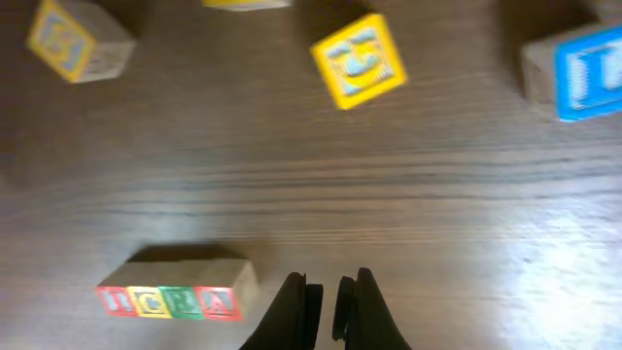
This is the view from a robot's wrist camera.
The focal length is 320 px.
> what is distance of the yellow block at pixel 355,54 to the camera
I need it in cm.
13
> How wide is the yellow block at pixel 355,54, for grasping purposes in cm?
3
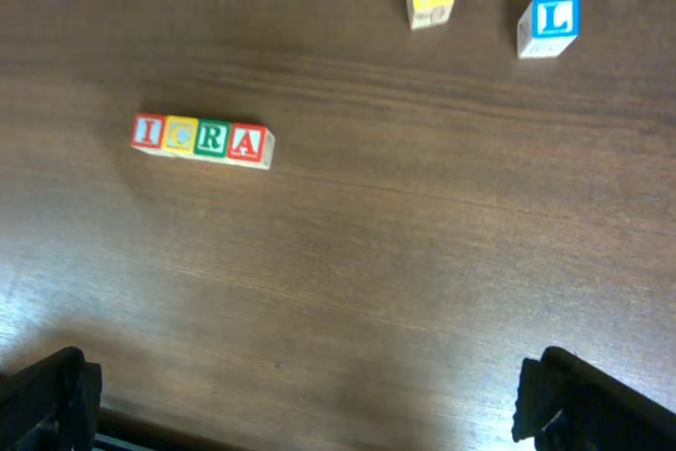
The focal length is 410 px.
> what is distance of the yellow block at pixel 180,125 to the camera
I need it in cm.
35
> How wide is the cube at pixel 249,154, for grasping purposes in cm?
4
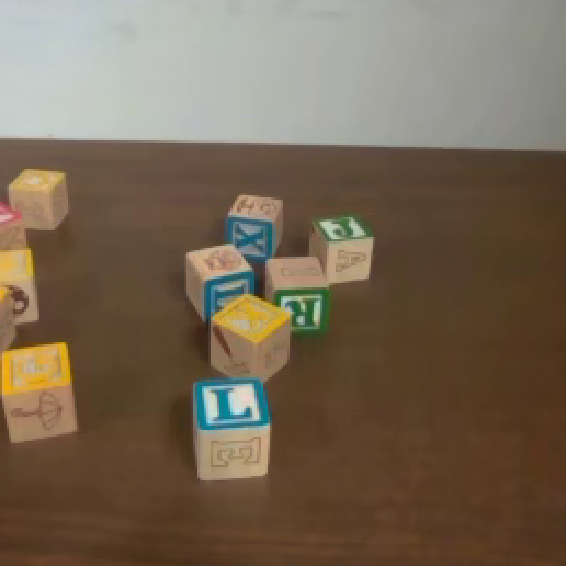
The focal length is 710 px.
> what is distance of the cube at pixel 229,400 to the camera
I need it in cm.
31
